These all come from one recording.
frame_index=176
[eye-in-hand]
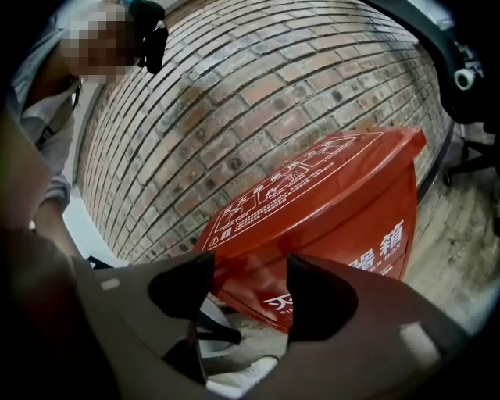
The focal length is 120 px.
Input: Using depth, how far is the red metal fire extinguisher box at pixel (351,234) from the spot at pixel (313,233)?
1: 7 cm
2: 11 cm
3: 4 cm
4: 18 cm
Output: 3
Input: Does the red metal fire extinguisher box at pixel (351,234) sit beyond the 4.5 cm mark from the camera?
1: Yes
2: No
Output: 1
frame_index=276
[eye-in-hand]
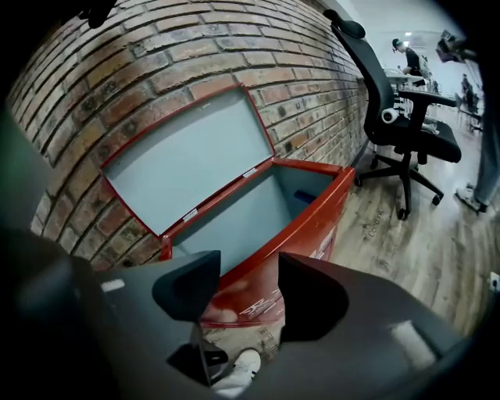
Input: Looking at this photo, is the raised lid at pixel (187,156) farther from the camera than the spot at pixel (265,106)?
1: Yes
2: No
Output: 2
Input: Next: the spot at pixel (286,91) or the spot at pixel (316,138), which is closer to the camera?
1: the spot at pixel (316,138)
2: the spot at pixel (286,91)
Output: 2
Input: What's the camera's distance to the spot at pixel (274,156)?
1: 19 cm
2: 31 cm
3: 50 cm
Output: 2
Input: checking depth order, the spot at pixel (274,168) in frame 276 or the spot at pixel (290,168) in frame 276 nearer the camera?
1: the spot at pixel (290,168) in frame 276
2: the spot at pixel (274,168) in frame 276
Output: 1
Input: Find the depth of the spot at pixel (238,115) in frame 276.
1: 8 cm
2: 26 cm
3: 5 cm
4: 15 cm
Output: 2
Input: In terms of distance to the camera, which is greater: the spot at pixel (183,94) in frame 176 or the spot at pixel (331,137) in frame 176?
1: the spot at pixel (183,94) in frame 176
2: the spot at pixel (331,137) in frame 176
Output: 1
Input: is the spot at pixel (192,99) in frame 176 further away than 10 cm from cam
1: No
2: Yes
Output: 2
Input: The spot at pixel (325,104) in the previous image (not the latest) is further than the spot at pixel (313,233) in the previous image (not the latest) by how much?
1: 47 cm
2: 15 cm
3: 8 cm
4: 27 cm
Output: 2
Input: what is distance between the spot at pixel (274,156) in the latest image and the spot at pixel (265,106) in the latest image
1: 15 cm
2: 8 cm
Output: 1
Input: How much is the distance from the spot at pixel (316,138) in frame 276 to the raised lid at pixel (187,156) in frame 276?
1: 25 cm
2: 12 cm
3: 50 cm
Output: 3
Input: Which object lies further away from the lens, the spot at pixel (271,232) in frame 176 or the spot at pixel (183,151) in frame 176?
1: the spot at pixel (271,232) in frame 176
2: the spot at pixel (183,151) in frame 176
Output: 2
